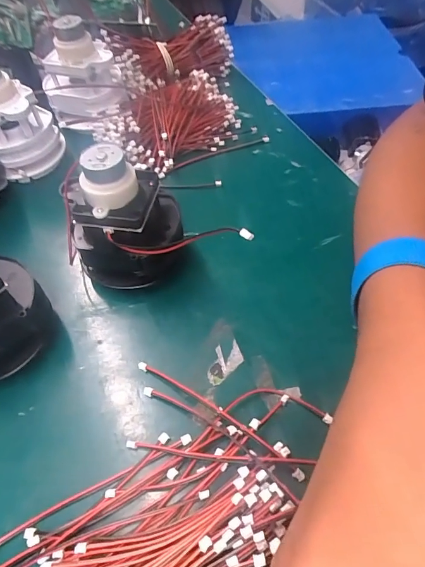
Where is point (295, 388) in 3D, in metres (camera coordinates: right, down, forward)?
(0.047, 0.059, 0.216)

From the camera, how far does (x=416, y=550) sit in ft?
0.334

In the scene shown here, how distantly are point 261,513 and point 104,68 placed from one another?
1.113ft

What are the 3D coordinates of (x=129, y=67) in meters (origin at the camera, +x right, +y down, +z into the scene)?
(-0.079, -0.204, 0.361)

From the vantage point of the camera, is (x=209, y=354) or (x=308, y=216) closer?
(x=209, y=354)

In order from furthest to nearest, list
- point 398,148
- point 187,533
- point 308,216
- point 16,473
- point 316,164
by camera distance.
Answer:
point 316,164, point 308,216, point 398,148, point 16,473, point 187,533

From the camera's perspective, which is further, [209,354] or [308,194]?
[308,194]

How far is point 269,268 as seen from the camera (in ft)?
0.860

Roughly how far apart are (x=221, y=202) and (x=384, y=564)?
0.247 metres

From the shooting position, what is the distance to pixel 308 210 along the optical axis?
29.5cm

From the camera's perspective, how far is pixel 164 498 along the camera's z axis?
18.4cm

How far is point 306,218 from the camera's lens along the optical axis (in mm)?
291

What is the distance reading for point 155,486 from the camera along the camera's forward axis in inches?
7.40

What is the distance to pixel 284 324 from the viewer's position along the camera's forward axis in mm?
239

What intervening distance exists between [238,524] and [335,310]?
0.134m

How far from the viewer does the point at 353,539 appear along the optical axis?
0.110 m

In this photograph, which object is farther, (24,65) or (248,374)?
(24,65)

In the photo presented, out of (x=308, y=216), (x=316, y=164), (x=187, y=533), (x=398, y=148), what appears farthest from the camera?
(x=316, y=164)

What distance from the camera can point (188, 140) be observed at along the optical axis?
0.333m

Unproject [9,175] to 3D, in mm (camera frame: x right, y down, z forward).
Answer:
(-166, -88, 312)

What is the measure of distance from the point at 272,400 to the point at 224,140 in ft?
0.752

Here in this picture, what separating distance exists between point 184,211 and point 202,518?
0.204 m

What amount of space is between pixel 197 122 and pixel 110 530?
304mm
